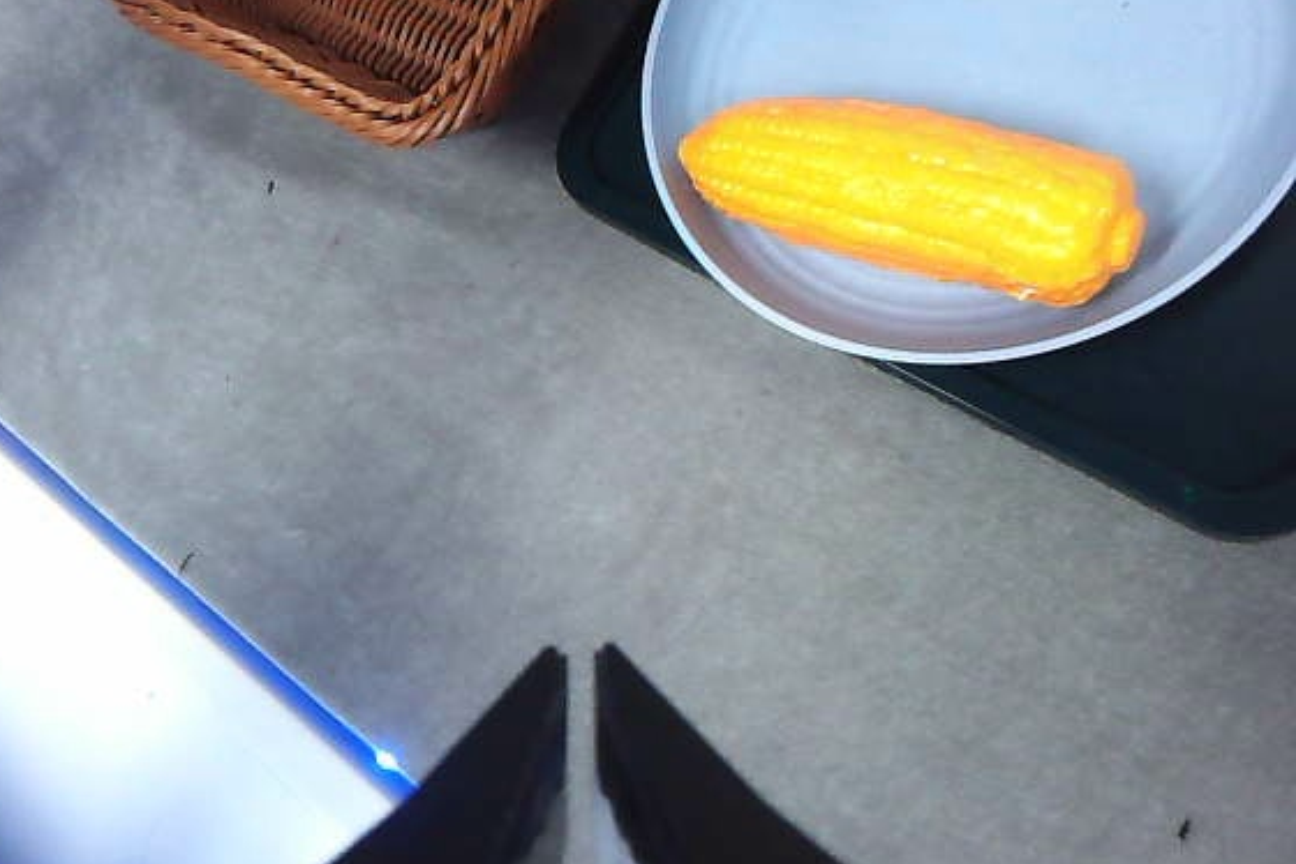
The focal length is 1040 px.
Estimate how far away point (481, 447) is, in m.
0.374
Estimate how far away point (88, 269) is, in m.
0.466
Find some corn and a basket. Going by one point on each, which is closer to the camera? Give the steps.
Corn: pixel (909, 188), depth ≈ 29.4 cm
Basket: pixel (380, 1), depth ≈ 42.7 cm
Comparison: 29.4 < 42.7
Closer to the camera: corn
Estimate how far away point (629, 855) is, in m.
0.090
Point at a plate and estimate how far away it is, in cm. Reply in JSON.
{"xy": [1098, 12], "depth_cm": 32.4}
